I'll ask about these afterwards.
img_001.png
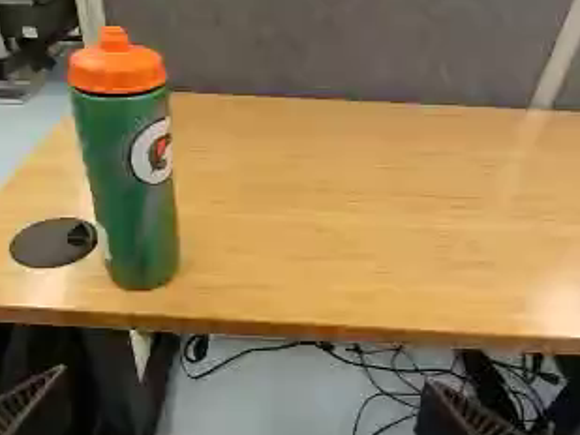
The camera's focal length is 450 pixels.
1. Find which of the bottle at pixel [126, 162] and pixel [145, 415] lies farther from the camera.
Pixel [145, 415].
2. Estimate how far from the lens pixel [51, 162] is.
0.588m.
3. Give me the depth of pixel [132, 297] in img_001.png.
0.386m.
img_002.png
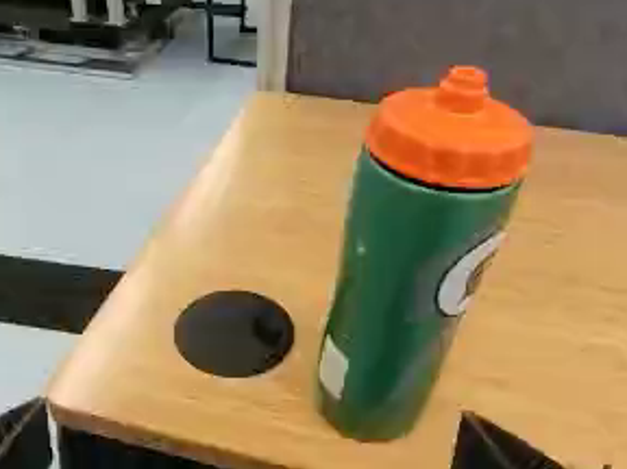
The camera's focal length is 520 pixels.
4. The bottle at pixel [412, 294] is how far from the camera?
0.238m.
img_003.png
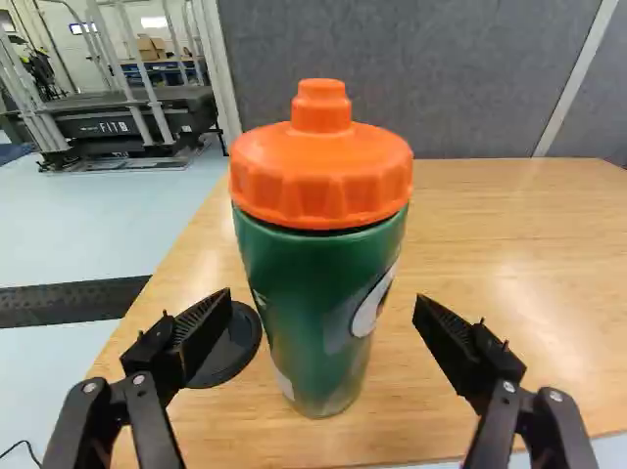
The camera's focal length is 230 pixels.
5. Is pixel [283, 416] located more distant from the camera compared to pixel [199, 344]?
Yes.
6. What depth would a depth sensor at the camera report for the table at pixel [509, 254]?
0.309m.
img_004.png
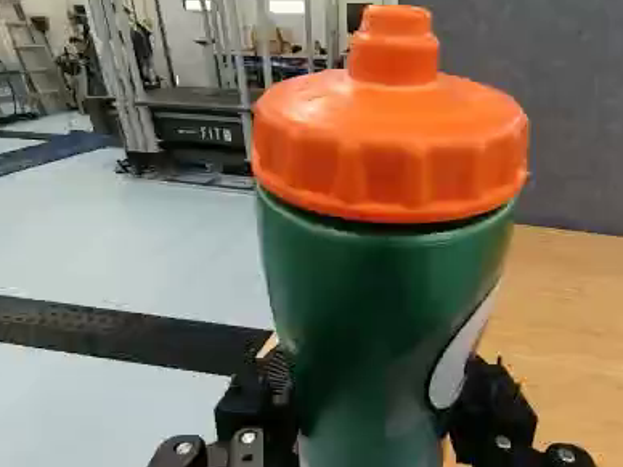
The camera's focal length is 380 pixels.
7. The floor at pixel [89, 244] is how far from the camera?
2.464m.
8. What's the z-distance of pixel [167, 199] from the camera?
3.144m.
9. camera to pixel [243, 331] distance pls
1.550m.
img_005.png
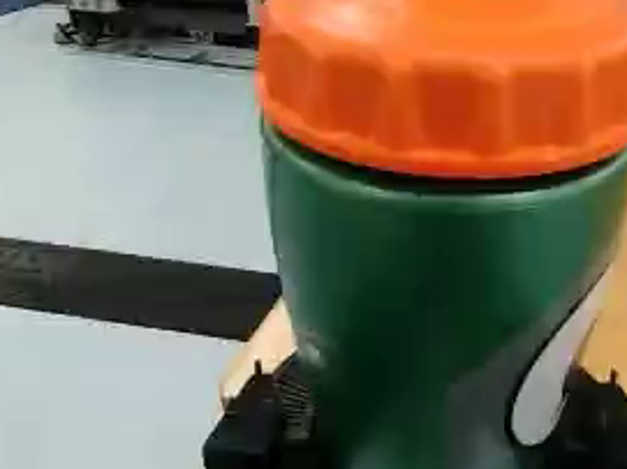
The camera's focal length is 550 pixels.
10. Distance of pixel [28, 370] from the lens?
1.405m.
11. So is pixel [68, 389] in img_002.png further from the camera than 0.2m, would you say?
Yes.
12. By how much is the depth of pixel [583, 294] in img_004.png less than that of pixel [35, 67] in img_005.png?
3.004m.
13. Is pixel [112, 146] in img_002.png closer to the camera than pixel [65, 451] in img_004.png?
No.
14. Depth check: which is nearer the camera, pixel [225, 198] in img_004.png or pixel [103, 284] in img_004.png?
Pixel [103, 284] in img_004.png.
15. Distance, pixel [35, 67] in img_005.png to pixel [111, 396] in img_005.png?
2.740m.
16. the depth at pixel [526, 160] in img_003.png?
0.578m.
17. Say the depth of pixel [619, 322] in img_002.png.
0.424m.
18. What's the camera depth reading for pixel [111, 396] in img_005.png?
1.295m.
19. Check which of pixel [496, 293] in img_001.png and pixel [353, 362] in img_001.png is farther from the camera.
Pixel [353, 362] in img_001.png.
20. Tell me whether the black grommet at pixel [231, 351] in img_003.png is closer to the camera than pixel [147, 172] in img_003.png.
Yes.
